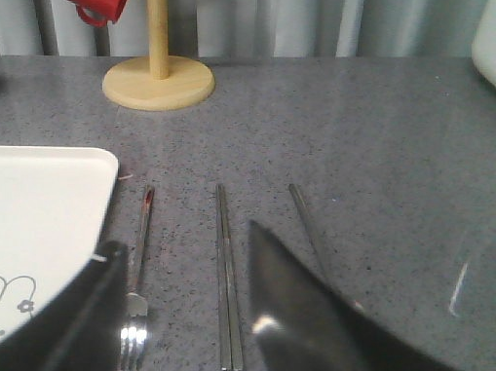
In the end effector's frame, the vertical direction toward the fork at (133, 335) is down.
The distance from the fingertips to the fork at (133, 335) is 23.0 cm.
